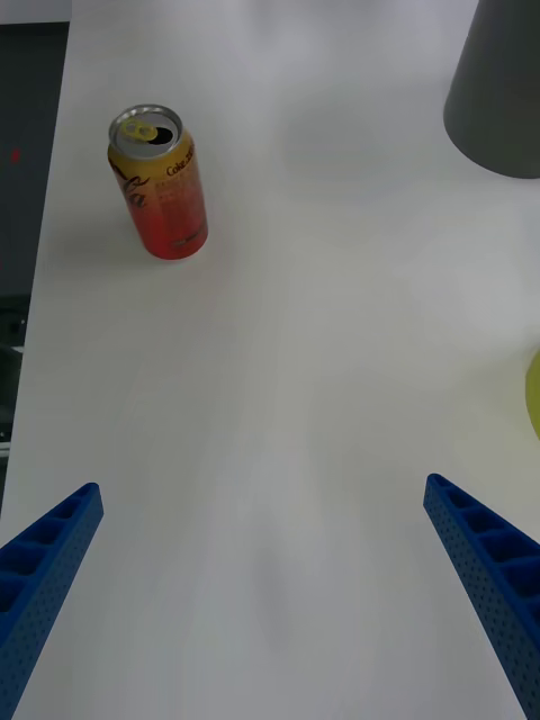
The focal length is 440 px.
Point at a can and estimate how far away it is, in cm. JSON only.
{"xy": [161, 186], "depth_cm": 33.0}
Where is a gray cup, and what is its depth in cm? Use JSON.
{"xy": [500, 91], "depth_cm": 40.8}
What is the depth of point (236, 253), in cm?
42.7
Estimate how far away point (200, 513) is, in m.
0.34
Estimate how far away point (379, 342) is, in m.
0.40
